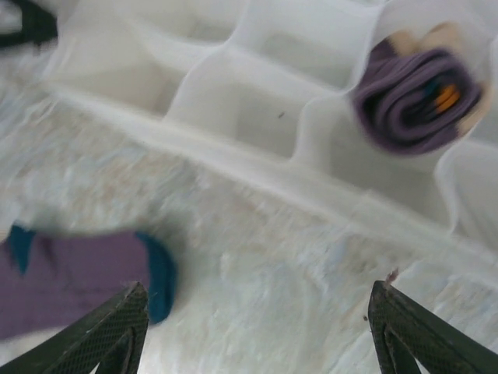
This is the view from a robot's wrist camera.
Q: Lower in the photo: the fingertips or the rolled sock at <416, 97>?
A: In the photo, the fingertips appear lower than the rolled sock at <416, 97>.
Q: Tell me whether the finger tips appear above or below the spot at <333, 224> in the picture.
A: The finger tips appear below the spot at <333, 224> in the picture.
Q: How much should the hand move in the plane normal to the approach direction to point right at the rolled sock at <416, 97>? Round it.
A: Shift 3 inches right and 2 inches up.
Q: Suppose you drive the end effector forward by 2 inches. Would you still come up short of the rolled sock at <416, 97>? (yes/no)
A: Yes
